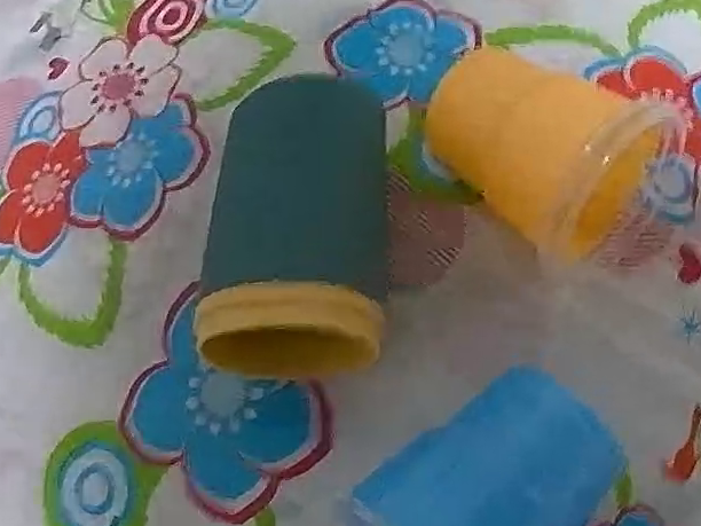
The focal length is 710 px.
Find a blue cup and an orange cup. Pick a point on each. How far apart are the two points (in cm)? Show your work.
Blue cup: pixel (480, 504), depth ≈ 19.0 cm
Orange cup: pixel (557, 152), depth ≈ 22.5 cm
Difference across the image ≈ 11.1 cm
Depth difference = 22.5 − 19.0 = 3.5 cm
Total distance = √(difference across the image² + depth difference²) = √(11.1² + 3.5²) = 11.6 cm
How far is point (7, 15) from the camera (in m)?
0.343
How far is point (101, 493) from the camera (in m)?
0.251
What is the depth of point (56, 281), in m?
0.281
